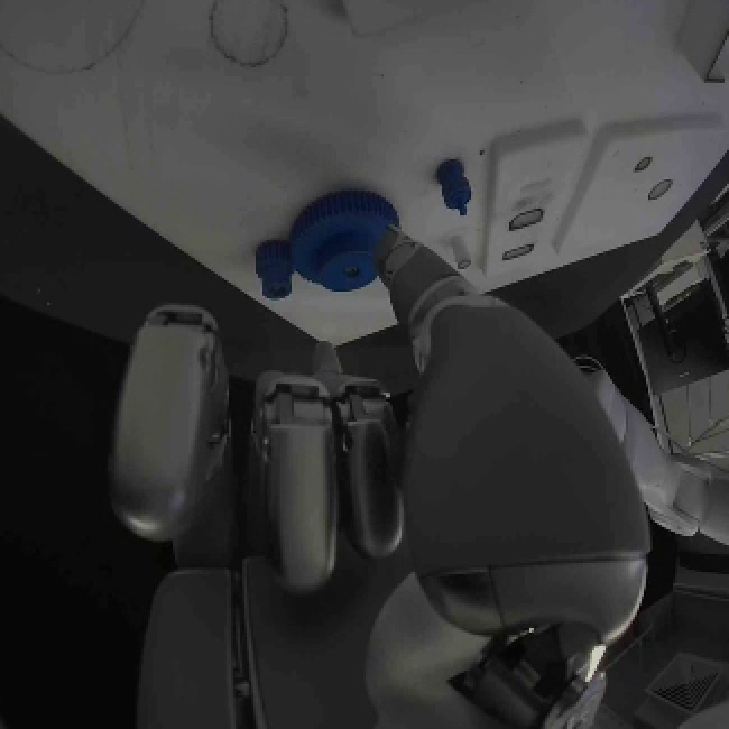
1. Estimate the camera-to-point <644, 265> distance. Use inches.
11.7
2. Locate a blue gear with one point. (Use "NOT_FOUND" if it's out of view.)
<337, 236>
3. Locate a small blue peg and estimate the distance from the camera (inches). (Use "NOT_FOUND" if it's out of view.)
<277, 268>, 5.9 in
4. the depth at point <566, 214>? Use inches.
6.6
